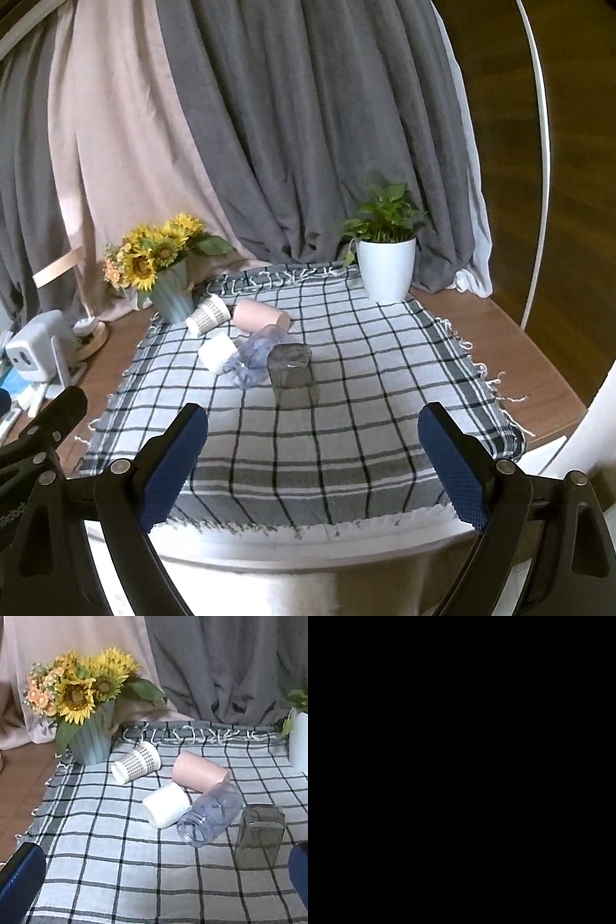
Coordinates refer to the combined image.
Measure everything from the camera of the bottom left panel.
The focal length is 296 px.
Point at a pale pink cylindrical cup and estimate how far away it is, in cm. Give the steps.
Pixel: (198, 770)
Edge pixels: (193, 790), (206, 759)
Size in pixels = sqrt((206 - 193)**2 + (790 - 759)**2) = 34 px
Actual size ~ 6.9 cm
Distance from the camera = focal length * actual size / size in pixels = 296 * 6.9 / 34 = 60.1 cm
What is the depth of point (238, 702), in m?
0.795
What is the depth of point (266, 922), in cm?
33.8
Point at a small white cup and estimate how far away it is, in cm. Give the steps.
Pixel: (166, 804)
Edge pixels: (147, 818), (187, 793)
Size in pixels = sqrt((187 - 147)**2 + (818 - 793)**2) = 47 px
Actual size ~ 8.0 cm
Distance from the camera = focal length * actual size / size in pixels = 296 * 8.0 / 47 = 50.4 cm
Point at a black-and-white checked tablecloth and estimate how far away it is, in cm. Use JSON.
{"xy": [170, 896], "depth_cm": 38.8}
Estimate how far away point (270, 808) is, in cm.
42.3
